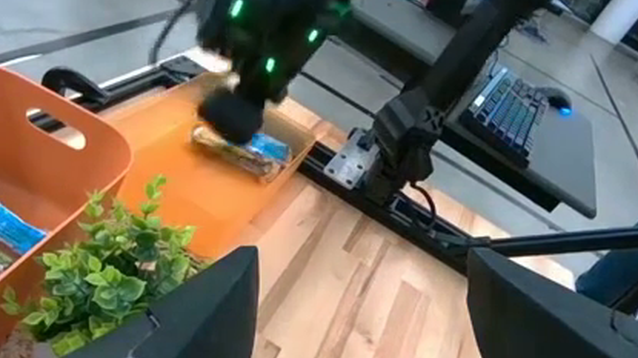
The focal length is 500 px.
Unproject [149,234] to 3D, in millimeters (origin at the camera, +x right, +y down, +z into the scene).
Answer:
(-112, 36, 328)

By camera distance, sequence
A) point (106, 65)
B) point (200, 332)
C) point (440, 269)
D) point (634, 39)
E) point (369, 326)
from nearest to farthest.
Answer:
point (200, 332) < point (369, 326) < point (440, 269) < point (106, 65) < point (634, 39)

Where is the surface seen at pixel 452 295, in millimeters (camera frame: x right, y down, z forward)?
(177, 154, 657)

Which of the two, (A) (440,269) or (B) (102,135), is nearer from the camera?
(B) (102,135)

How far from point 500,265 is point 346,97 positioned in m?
2.839

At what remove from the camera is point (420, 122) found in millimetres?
632

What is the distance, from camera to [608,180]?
10.695 ft

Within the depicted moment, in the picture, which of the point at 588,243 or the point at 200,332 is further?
the point at 588,243

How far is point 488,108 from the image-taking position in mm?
998

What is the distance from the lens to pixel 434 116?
0.645 meters

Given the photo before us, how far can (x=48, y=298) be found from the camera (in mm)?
297

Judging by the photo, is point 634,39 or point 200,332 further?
point 634,39

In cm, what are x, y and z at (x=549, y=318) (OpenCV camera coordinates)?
(3.4, 2.1, 7.4)

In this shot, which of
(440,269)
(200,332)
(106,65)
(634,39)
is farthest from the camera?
(634,39)

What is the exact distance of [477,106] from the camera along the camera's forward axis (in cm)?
97.7

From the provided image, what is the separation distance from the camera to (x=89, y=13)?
97.44 inches

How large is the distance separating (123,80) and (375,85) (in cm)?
263.9

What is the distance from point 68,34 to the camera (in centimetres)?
226.2

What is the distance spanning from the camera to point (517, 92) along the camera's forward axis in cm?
116.3

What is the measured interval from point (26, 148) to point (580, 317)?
0.499 m

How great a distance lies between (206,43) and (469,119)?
1.928 ft

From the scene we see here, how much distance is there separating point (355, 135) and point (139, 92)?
338mm

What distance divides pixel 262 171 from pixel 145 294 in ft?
1.243
